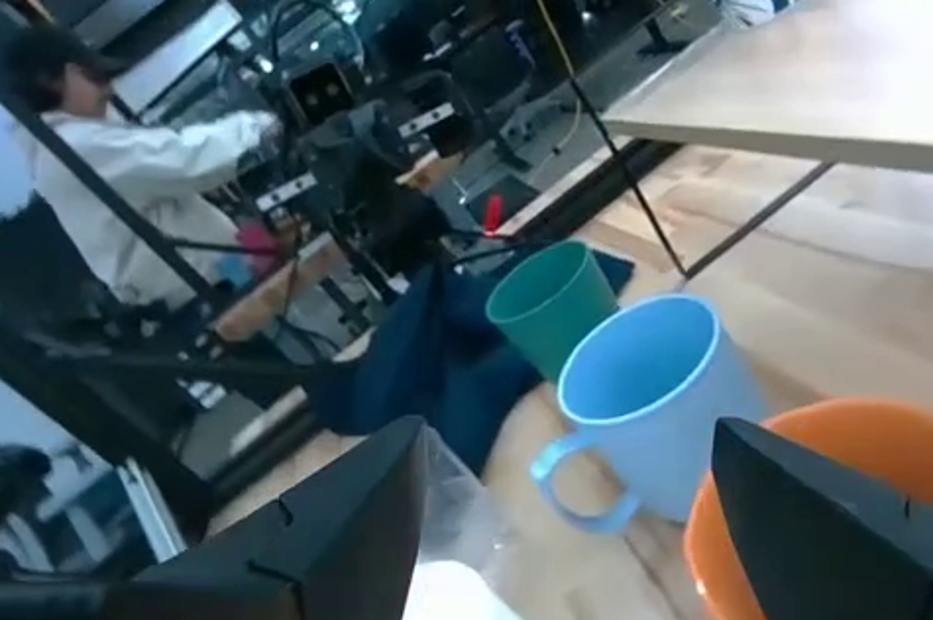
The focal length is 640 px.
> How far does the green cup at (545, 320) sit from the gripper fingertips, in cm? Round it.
About 28 cm.
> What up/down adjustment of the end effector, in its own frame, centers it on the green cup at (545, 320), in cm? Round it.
7 cm down.
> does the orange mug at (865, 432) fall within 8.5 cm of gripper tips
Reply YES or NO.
NO.
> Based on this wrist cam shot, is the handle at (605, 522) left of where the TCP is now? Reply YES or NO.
NO.
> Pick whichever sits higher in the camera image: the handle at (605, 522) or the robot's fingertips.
The robot's fingertips.
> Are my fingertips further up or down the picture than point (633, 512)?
Up.
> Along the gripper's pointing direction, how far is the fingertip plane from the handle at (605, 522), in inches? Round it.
About 7 in.
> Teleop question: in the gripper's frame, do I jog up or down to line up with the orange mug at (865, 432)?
Down.
